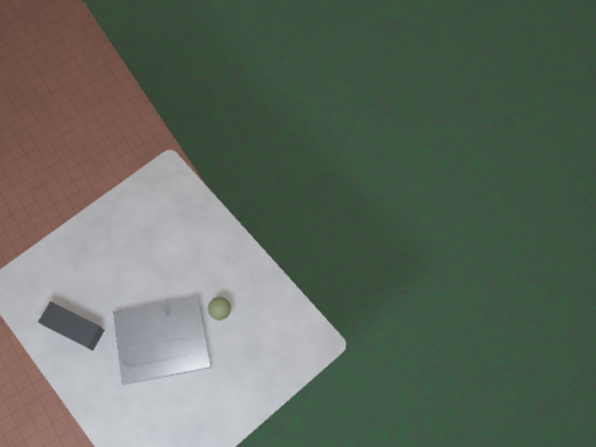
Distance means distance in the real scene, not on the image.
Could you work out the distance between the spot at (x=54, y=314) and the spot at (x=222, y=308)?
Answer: 280 millimeters
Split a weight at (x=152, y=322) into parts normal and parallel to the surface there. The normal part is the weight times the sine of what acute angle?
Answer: 90 deg
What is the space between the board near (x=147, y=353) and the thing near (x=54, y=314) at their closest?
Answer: 20 millimeters
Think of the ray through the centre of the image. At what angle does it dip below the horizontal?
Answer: 67 deg
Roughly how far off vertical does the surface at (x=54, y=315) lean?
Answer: 90 deg
